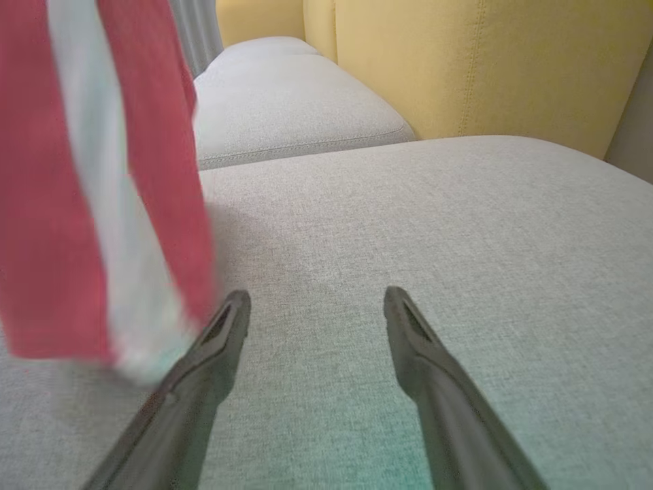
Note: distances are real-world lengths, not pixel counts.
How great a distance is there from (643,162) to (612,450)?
0.628 meters

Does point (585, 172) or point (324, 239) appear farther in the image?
point (585, 172)

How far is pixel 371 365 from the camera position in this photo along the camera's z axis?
0.513 feet

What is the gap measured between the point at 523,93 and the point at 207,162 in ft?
1.645

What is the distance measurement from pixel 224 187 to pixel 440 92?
424 millimetres

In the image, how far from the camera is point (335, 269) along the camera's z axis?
21.1 centimetres

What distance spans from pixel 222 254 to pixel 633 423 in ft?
0.756

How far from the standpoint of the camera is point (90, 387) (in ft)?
0.497

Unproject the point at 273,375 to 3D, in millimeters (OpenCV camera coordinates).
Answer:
(-25, 62, 154)

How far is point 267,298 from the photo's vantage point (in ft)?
0.634

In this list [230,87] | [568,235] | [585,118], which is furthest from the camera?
[230,87]

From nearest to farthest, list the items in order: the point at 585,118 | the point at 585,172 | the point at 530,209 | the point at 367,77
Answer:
the point at 530,209
the point at 585,172
the point at 585,118
the point at 367,77

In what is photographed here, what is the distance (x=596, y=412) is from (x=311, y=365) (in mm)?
122

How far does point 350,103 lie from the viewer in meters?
0.678

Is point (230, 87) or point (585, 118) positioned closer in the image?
point (585, 118)

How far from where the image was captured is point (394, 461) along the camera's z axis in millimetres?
124

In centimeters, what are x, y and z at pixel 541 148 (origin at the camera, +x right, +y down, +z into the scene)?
(24.4, -10.9, 39.5)

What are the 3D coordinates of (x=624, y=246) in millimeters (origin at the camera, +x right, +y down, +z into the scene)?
(195, 1, 222)

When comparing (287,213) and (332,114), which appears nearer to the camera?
(287,213)

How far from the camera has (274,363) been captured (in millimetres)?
159

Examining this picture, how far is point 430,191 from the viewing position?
0.959 feet

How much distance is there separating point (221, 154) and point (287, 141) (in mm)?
112

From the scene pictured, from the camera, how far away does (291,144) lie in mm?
570
